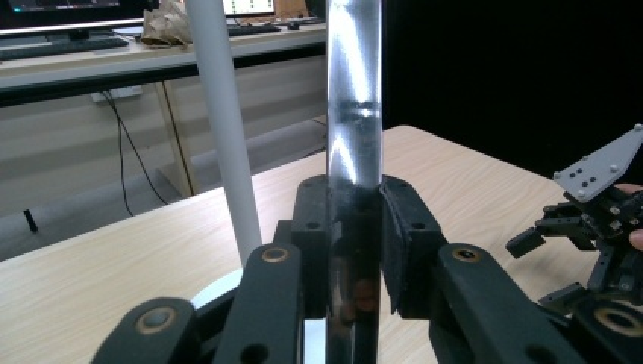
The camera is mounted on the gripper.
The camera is 31.4 cm above the table.
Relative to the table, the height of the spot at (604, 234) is 10.1 cm.
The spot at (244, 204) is 18.2 cm above the table.
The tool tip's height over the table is 24.7 cm.
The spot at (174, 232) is 0.0 cm above the table.
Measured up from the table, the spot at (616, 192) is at 14.4 cm.
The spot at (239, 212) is 17.7 cm above the table.
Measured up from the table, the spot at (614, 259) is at 9.0 cm.
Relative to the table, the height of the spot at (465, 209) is 0.0 cm.
